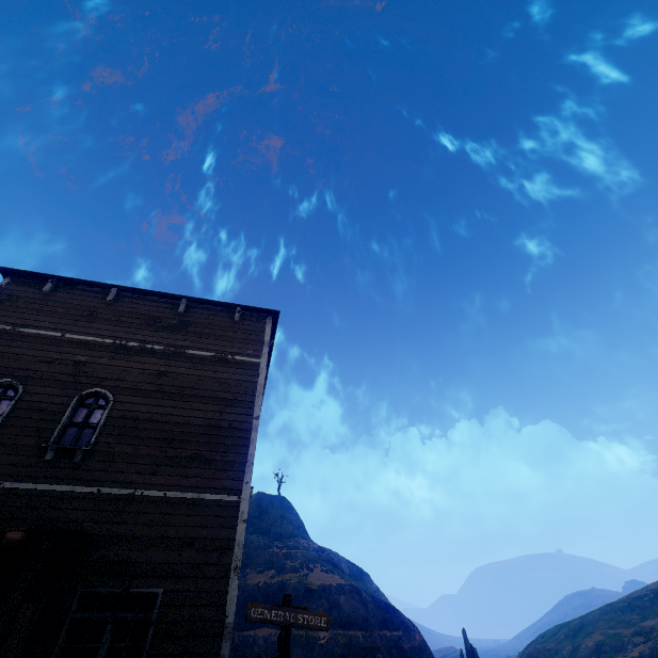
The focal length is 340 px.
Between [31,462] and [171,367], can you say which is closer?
[31,462]

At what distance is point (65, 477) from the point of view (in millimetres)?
7119

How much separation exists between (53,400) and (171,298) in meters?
4.38

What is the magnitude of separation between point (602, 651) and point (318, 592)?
31.9 meters

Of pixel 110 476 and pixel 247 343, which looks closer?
pixel 110 476

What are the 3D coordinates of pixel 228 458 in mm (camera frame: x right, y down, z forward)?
(-2397, 3131, 8203)

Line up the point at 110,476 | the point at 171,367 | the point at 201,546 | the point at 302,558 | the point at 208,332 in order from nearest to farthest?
the point at 201,546, the point at 110,476, the point at 171,367, the point at 208,332, the point at 302,558

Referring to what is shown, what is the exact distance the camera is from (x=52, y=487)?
6930 mm

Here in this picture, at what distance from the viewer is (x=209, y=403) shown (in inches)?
357

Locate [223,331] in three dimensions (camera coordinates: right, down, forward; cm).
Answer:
(-337, 9, 1096)

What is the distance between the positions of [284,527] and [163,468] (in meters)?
43.6

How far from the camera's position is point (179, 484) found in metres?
7.54

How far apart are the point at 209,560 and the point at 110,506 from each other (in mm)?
2341

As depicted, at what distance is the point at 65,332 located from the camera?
9.54 meters

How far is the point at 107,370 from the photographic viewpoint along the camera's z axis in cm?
905

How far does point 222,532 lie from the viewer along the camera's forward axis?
7.11 meters

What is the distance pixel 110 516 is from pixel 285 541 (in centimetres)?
4074

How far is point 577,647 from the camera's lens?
123 feet

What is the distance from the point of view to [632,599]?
4353 cm

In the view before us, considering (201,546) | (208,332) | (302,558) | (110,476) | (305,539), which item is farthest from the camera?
(305,539)

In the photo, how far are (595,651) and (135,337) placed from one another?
52419mm

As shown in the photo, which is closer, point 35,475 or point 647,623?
point 35,475

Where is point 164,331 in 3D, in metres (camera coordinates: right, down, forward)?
(-4.99, 0.08, 10.39)
